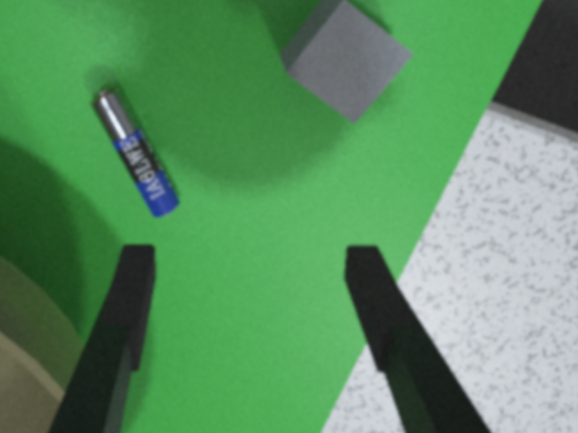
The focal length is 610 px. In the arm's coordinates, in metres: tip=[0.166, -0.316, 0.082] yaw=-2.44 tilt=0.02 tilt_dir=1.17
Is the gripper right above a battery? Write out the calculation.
Battery: at (135, 151)
Going straight down, the gripper lands at: (244, 159)
Gap right in the picture: about -0.035 m
Gap up in the picture: about 0.006 m
Picture right, in the arm's axes = (cos(yaw), sin(yaw)) = (cos(-2.44), sin(-2.44)) = (-0.764, -0.645)
Picture up, in the arm's axes = (-sin(yaw), cos(yaw)) = (0.645, -0.764)
Move = gap right * picture right + gap up * picture up = -0.035 * (-0.764, -0.645) + 0.006 * (0.645, -0.764) = (0.031, 0.018) m
New position = tip + move = (0.166, -0.316) + (0.031, 0.018) = (0.197, -0.298) m
Length of the move = sqrt(0.031^2 + 0.018^2) = 0.036 m
Lined up (within 0.02 m)? 0.036 >= 0.02, so no
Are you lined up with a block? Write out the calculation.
Block: at (343, 57)
Going straight down, the gripper lands at: (244, 159)
Gap right in the picture: about 0.026 m
Gap up in the picture: about 0.041 m
Picture right, in the arm's axes = (cos(yaw), sin(yaw)) = (cos(-2.44), sin(-2.44)) = (-0.764, -0.645)
Picture up, in the arm's axes = (-sin(yaw), cos(yaw)) = (0.645, -0.764)
Move = gap right * picture right + gap up * picture up = 0.026 * (-0.764, -0.645) + 0.041 * (0.645, -0.764) = (0.007, -0.048) m
New position = tip + move = (0.166, -0.316) + (0.007, -0.048) = (0.173, -0.364) m
Length of the move = sqrt(0.007^2 + (-0.048)^2) = 0.049 m
Lined up (within 0.02 m)? 0.049 >= 0.02, so no
